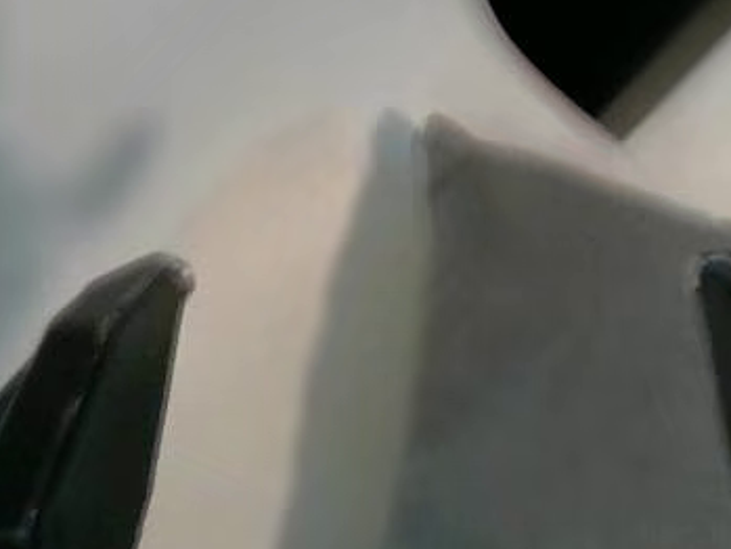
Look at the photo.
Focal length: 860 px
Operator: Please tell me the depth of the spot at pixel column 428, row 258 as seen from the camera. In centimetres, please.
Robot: Roughly 42.9 centimetres from the viewpoint.
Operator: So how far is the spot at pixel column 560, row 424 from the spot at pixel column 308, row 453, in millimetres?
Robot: 123 millimetres or so.
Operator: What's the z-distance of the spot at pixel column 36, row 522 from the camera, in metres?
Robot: Around 0.071 metres.
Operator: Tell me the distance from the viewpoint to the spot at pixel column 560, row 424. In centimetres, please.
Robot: Looks like 34.4 centimetres.
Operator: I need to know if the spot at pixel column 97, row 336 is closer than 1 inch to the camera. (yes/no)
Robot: No.
